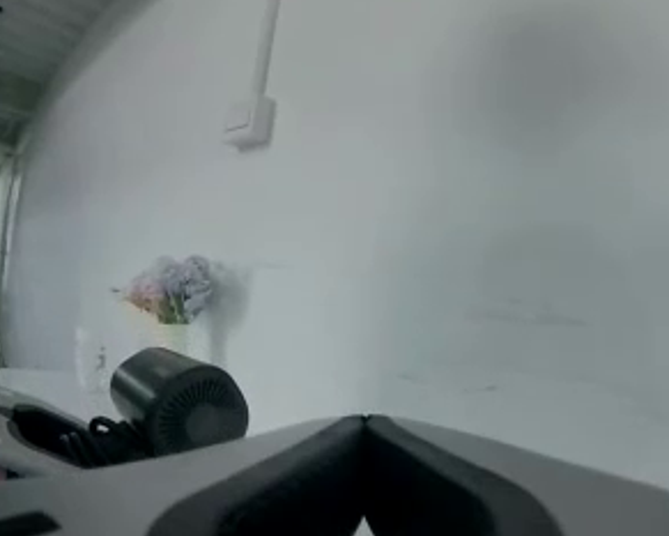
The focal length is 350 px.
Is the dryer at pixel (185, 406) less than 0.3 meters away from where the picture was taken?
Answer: yes
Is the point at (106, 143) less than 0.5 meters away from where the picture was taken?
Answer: no
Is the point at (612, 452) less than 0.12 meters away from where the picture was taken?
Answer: no
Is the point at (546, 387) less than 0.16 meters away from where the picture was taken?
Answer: no
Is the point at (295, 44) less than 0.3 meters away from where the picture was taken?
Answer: no
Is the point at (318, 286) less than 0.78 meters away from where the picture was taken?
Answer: yes
